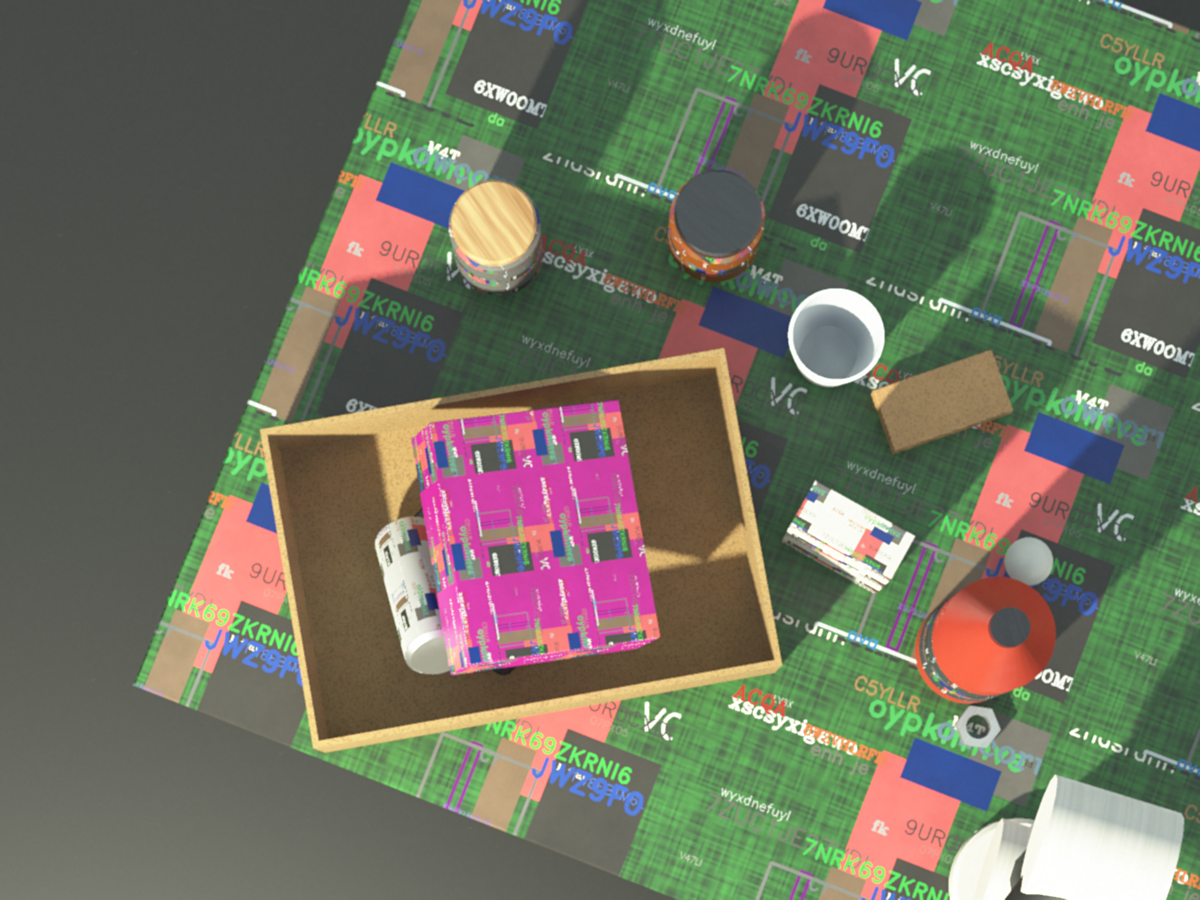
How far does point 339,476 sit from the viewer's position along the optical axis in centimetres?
297.0

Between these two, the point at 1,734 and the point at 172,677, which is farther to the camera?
the point at 1,734

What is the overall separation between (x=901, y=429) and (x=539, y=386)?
0.315 m

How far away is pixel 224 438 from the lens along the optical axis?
3.694m

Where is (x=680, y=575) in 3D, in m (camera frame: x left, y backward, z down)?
(-0.067, -2.961, 0.105)

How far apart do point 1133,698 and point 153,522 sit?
1.174 m

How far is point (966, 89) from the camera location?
118.53 inches

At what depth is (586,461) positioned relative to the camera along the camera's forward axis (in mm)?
2826

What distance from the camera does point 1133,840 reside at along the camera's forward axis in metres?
2.456

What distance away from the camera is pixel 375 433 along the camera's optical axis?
2.969 metres

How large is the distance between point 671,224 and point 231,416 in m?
0.927

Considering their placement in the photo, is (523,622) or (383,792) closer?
(523,622)

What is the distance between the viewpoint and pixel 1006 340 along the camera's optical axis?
298.6 centimetres

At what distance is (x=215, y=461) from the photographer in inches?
145.32

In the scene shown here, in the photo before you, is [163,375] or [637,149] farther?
[163,375]

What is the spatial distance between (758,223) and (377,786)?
3.302ft

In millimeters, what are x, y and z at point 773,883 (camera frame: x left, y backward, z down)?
(-144, -2935, 359)
